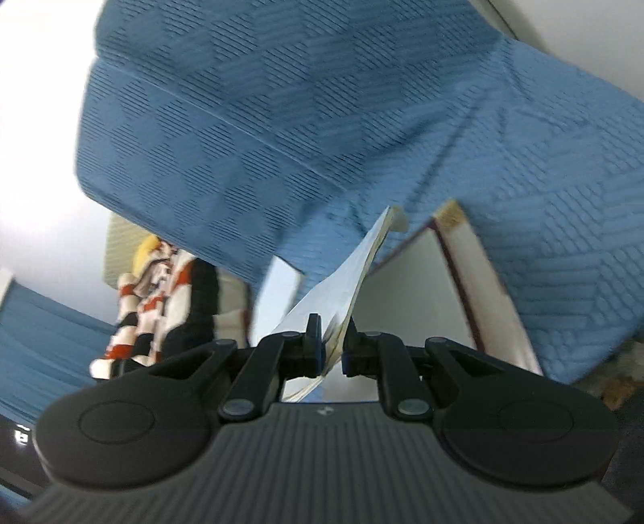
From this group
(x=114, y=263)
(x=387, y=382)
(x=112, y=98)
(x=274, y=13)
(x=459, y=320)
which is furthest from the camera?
(x=114, y=263)

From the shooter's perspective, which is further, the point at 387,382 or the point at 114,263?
the point at 114,263

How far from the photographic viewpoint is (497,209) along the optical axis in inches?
9.65

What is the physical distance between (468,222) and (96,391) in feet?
0.948

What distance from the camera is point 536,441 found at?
1.54 inches

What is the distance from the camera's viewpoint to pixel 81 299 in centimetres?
234.3

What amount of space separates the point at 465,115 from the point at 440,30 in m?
0.128

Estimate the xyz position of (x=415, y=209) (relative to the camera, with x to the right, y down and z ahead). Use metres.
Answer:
(0.101, -0.053, 0.335)

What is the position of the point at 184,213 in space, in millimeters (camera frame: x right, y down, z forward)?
(-279, -83, 532)

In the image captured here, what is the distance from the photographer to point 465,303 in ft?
0.723

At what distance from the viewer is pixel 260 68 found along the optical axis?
12.78 inches

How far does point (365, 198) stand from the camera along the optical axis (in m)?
0.423

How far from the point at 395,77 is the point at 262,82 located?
175 mm

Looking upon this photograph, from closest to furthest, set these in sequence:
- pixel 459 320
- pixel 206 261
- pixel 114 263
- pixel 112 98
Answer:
1. pixel 459 320
2. pixel 112 98
3. pixel 206 261
4. pixel 114 263

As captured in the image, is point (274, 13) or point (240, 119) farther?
point (240, 119)

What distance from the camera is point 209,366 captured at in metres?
0.070

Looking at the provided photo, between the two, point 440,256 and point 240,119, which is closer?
point 440,256

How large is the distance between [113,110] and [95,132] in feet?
0.241

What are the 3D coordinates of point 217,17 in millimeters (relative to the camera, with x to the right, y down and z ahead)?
(-139, -299, 268)

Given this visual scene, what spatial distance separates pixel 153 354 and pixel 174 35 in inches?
26.89

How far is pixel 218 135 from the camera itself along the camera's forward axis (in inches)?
16.38

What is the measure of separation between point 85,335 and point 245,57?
3.470 metres

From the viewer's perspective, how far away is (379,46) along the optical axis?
31.2 centimetres
